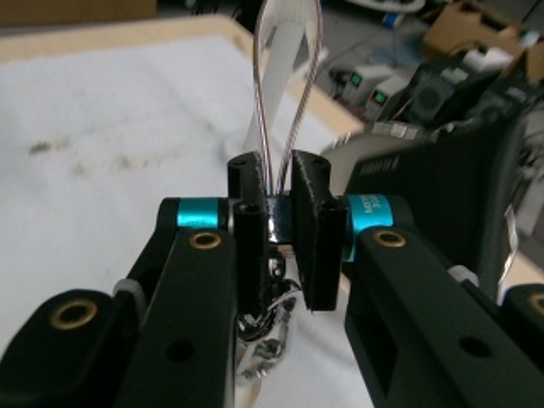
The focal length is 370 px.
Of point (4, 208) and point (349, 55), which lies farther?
point (349, 55)

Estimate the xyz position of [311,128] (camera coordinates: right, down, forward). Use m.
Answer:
(0.044, -0.086, 0.423)

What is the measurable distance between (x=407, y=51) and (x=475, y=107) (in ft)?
3.361

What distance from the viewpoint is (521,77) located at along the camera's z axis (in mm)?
1591

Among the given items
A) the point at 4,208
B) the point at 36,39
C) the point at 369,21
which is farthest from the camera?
the point at 369,21

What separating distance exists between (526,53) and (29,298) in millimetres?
2503

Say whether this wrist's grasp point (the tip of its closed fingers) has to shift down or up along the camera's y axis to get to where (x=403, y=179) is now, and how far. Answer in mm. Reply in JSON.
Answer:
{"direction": "up", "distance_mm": 21}

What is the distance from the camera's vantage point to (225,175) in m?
0.339

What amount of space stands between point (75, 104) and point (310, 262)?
13.65 inches

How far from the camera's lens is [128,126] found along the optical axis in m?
0.349

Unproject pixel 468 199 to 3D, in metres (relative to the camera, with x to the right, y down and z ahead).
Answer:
(0.092, -0.002, 0.180)

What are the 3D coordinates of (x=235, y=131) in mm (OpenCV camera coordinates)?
(-39, -76, 385)

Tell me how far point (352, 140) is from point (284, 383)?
0.550 feet

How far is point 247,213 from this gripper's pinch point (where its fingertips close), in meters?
0.025

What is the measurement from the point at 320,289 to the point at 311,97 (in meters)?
0.428

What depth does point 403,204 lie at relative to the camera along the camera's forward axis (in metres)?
0.092

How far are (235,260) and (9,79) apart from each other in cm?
40.5

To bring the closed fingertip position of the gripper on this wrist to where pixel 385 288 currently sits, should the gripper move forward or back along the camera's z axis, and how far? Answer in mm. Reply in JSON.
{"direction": "back", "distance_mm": 47}

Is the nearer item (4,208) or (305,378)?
(305,378)

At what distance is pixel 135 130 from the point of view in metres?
0.348

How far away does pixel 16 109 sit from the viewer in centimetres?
32.7

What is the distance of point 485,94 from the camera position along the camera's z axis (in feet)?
4.811

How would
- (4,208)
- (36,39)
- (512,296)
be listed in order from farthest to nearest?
(36,39) > (4,208) > (512,296)

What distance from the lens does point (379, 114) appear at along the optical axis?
1.621 m

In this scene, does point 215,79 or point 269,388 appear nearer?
point 269,388

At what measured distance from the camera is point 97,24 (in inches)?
65.99

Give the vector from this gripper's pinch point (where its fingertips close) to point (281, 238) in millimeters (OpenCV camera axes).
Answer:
(2, 4, -5)
